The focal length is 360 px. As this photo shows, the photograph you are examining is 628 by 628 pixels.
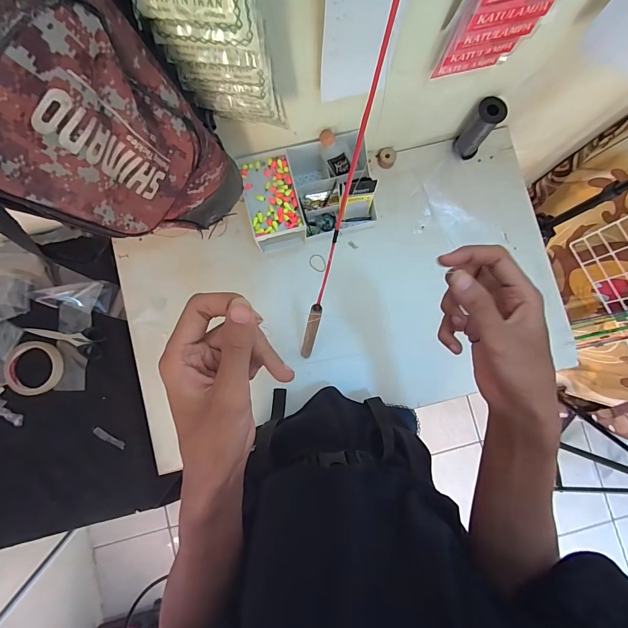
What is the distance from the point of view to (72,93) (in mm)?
251

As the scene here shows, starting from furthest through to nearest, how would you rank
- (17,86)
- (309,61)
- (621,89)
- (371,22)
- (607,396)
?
(607,396)
(621,89)
(371,22)
(309,61)
(17,86)

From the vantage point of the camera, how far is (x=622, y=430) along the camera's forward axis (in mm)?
1027

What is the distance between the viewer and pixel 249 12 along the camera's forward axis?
29.2 centimetres

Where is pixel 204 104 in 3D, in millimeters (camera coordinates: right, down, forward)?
(-132, -254, 429)

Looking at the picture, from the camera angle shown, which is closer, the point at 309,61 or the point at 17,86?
the point at 17,86

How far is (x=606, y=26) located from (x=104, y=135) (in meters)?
0.60

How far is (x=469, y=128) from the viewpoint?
652 millimetres

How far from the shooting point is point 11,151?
0.25 meters

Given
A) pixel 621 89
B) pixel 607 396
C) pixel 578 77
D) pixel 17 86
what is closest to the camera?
pixel 17 86

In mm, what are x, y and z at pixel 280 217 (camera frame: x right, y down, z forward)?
(-58, -165, 608)

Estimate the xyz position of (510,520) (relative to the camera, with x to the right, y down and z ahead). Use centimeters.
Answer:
(17.7, 18.6, 32.0)

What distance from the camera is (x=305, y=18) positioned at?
388mm

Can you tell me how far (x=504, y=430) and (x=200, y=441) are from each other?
0.815 feet

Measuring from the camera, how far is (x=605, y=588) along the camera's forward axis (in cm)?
27.8

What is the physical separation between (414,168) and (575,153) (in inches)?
22.40

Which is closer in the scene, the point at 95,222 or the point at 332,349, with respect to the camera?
the point at 95,222

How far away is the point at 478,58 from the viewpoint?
48.5 cm

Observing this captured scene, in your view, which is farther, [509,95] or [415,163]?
[415,163]

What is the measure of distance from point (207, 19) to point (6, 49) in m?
0.15

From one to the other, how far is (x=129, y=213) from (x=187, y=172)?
8.0 centimetres

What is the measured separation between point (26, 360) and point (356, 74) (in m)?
0.74

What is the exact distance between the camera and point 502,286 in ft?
0.93
